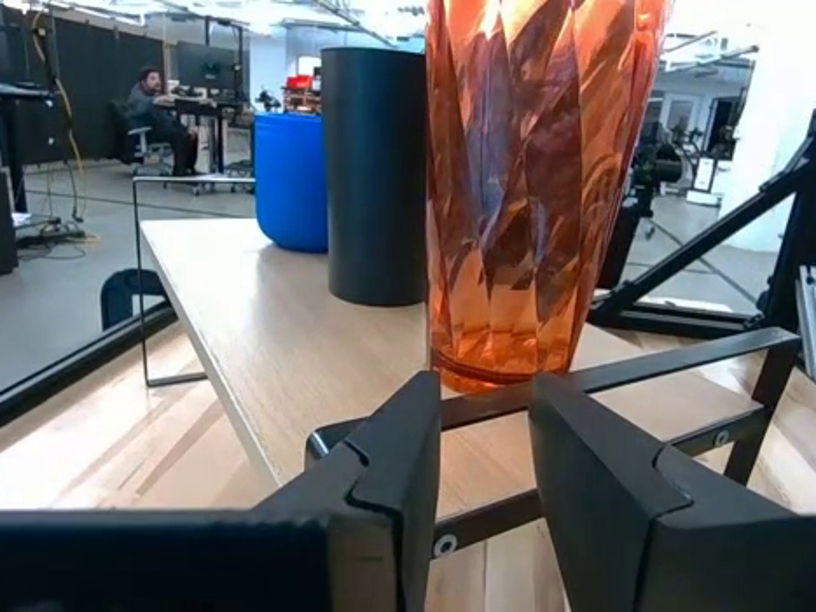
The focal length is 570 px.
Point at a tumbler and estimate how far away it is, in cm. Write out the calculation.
Position in the image: (542, 177)
Edges: (428, 187), (619, 187)
Size in the image = 619 - 428 = 191 px
Actual size ≈ 6.8 cm
Depth = focal length * actual size / size in the image = 570 * 6.8 / 191 = 20.3 cm
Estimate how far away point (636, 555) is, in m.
0.064
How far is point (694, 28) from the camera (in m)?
4.496
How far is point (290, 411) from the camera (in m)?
0.197
